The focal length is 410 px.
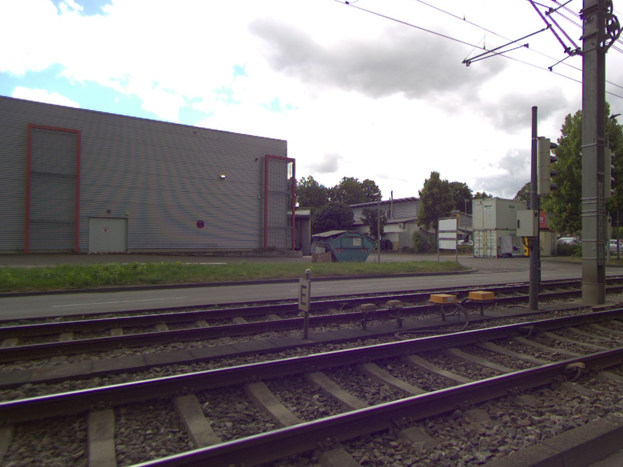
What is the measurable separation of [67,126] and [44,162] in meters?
2.56

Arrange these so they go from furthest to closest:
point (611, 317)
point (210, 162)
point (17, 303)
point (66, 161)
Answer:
point (210, 162)
point (66, 161)
point (17, 303)
point (611, 317)

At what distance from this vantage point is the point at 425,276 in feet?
53.3

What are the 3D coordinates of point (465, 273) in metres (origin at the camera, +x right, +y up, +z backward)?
(6.69, -1.70, -17.45)

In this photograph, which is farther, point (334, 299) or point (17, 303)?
point (17, 303)

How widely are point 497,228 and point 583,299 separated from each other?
30689 mm

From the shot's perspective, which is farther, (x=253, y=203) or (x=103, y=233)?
(x=253, y=203)

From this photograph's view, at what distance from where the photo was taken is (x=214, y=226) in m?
32.0

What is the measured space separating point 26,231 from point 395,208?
5185cm

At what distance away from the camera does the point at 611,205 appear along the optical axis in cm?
2825

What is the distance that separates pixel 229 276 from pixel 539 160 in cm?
1130

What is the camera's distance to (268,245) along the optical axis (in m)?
33.9

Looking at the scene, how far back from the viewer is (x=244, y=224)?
3333 cm

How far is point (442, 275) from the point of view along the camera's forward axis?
16957 millimetres

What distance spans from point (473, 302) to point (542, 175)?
284cm

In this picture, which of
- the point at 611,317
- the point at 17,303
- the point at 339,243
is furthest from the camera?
the point at 339,243

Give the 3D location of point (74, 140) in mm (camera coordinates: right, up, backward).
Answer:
(-14933, 5698, -27160)

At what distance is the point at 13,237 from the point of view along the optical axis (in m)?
26.0

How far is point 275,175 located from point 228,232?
20.1ft

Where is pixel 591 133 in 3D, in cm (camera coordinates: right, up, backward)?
(614, 210, -859)

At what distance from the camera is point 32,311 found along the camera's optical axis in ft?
28.4

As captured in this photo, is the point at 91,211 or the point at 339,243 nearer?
the point at 339,243

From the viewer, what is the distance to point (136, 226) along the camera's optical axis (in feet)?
96.1
